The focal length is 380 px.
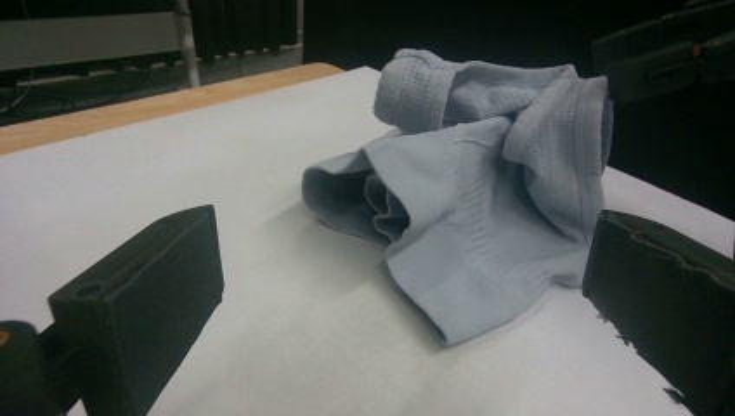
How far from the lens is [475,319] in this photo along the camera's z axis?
242mm

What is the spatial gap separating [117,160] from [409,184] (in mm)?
259

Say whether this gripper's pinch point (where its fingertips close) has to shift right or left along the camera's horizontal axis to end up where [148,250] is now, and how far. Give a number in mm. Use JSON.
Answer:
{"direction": "left", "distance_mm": 50}

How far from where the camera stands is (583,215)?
27.2 centimetres

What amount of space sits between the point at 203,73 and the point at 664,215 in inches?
86.57

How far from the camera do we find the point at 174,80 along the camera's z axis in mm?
1908

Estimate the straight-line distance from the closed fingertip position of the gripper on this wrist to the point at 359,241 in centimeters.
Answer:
17.3

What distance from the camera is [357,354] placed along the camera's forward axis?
211 millimetres

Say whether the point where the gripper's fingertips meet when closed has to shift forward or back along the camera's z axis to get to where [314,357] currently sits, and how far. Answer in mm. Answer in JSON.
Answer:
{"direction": "forward", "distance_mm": 93}

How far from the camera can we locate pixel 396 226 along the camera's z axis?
274 mm

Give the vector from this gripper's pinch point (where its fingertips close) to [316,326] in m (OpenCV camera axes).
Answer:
(-0.040, 0.063, 0.109)

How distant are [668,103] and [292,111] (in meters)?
0.666

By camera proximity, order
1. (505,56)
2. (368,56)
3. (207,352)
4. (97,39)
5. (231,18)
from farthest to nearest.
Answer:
(231,18)
(97,39)
(368,56)
(505,56)
(207,352)

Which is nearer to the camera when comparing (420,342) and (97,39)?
(420,342)

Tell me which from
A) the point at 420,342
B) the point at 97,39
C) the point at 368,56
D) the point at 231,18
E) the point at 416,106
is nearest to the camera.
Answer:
the point at 420,342

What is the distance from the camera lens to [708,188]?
0.660 metres

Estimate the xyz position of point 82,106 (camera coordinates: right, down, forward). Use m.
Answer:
(-1.197, -0.430, 1.571)

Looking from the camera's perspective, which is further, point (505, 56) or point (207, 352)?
point (505, 56)

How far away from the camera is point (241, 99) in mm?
449

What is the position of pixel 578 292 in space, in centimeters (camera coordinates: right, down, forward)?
(15.5, 6.1, 27.4)

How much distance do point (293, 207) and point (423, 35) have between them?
2.906 ft

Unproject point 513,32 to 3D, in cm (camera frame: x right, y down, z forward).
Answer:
(32.7, -39.0, 82.7)

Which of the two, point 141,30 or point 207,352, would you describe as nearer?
point 207,352

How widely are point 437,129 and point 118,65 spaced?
2.136m

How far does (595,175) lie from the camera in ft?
0.855

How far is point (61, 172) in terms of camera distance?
0.299 m

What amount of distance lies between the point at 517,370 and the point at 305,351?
0.123 metres
